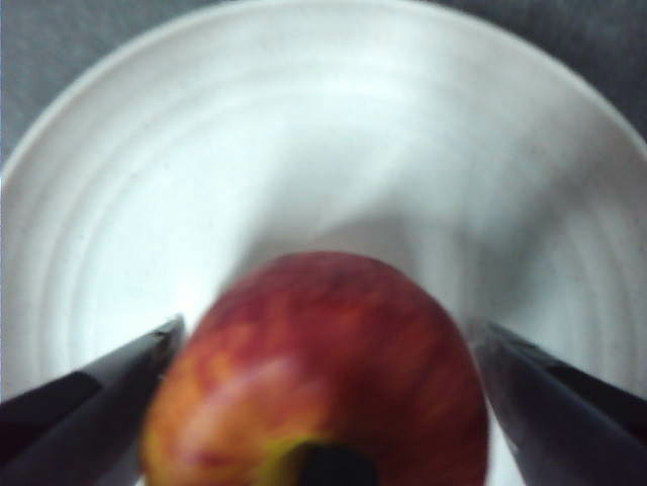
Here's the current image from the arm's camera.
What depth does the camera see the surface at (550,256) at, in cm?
13.1 cm
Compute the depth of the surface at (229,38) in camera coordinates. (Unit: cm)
11.4 cm
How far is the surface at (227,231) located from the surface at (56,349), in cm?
6.5 cm
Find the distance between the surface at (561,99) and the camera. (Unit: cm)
11.6 cm
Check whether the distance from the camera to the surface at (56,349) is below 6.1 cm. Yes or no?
no
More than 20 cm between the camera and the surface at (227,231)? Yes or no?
no
